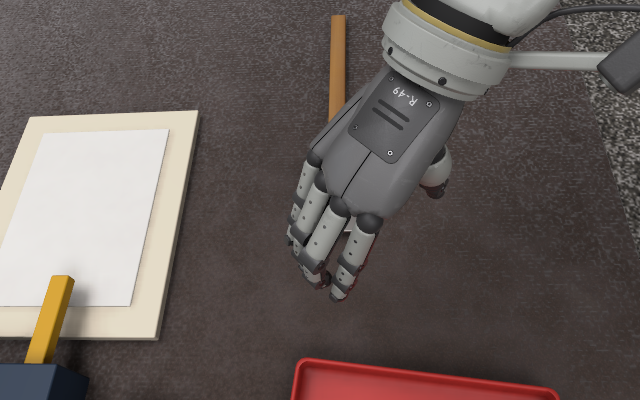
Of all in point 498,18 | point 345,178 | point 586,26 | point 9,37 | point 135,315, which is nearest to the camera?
point 498,18

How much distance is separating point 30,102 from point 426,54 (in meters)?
0.623

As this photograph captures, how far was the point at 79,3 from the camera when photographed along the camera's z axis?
30.44 inches

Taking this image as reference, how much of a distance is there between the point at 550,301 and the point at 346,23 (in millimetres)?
439

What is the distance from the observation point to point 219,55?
688 millimetres

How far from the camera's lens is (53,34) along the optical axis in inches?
29.21

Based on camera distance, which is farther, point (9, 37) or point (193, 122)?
point (9, 37)

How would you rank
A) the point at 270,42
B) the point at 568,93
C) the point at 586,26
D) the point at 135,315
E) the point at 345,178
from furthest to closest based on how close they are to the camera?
1. the point at 586,26
2. the point at 270,42
3. the point at 568,93
4. the point at 135,315
5. the point at 345,178

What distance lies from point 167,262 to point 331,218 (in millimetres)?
301

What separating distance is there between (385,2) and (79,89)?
0.432 metres

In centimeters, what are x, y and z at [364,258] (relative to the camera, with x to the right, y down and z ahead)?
(2.5, 3.3, 28.8)

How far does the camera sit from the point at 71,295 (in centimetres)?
51.2

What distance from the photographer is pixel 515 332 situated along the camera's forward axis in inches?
18.46

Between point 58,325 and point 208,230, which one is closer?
point 58,325

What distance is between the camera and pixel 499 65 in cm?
23.6

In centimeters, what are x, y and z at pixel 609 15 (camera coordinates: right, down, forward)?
(101.2, -64.5, 178.7)

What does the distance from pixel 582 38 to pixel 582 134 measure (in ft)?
4.599

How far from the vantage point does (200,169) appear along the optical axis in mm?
595

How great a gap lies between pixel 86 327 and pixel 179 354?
9.6 cm

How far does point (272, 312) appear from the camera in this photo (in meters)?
0.500

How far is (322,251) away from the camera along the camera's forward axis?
0.942 feet

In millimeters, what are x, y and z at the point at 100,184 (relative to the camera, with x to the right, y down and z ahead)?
(-249, -18, 579)

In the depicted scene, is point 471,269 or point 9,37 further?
point 9,37
